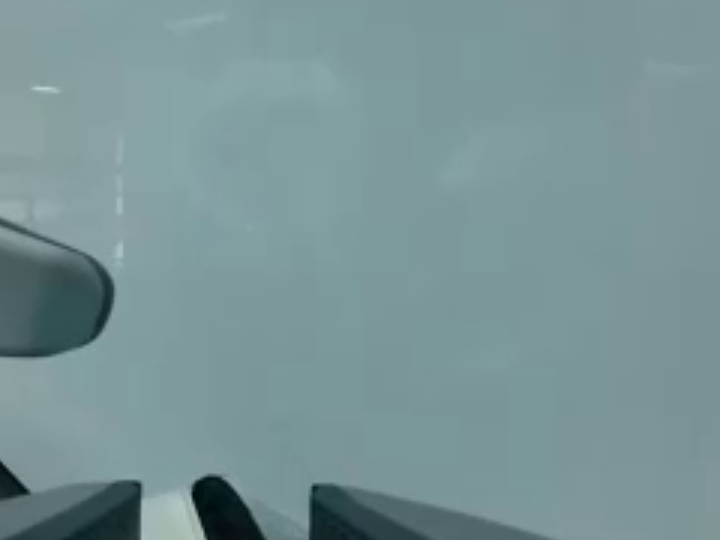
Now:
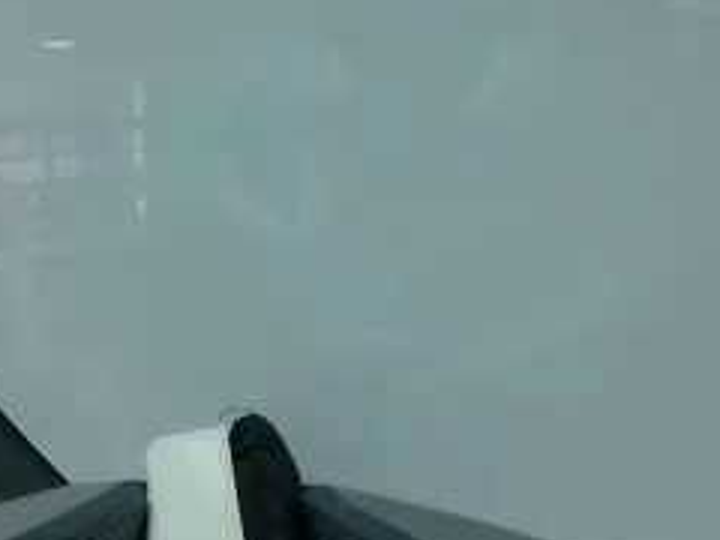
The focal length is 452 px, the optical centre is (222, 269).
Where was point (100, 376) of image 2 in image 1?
[70, 406]
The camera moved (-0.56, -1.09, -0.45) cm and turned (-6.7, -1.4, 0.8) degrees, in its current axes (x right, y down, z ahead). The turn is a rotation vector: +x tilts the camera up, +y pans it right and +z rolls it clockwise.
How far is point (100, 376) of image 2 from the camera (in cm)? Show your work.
In image 1: (70, 406)
Lens distortion: too large to triangulate
Estimated depth ≈ 21.4 cm
